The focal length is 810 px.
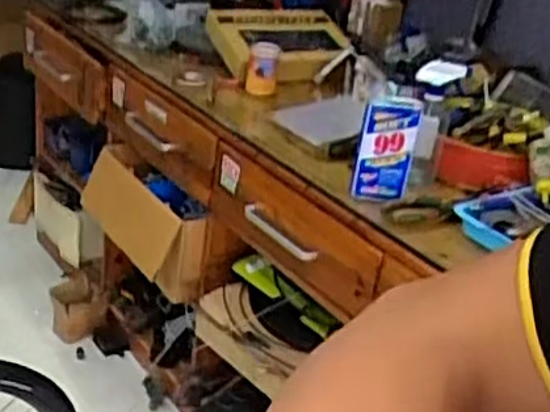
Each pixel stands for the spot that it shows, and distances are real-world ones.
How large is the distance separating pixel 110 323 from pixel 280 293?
2.260ft

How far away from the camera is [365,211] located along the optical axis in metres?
1.45

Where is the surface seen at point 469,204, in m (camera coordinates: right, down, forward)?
(0.319, -0.002, 1.381)

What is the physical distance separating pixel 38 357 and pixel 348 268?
113.6 cm

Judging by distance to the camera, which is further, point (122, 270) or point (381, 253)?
point (122, 270)

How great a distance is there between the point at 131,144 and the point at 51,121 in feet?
1.36

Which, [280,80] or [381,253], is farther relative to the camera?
[280,80]

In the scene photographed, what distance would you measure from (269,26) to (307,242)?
756mm

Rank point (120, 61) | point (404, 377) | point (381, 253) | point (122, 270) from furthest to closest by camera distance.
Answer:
point (122, 270), point (120, 61), point (381, 253), point (404, 377)

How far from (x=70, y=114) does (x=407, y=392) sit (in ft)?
6.98

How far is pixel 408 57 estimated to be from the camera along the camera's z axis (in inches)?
83.05

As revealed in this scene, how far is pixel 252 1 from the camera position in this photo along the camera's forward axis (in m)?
2.17

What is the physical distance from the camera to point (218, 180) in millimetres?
1613

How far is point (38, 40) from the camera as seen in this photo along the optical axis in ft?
7.24

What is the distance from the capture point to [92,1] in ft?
6.55

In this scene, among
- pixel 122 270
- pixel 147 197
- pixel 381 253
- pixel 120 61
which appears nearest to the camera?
pixel 381 253

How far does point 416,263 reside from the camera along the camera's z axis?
50.37 inches

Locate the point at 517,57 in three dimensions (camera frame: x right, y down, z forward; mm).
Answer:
(589, -362, 2066)

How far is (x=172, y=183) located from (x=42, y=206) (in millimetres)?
685

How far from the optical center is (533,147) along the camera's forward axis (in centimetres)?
149.3

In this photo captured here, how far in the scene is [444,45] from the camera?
217.2 centimetres

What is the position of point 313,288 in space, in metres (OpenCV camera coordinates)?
(0.067, 0.147, 1.462)

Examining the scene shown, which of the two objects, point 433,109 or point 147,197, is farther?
point 147,197
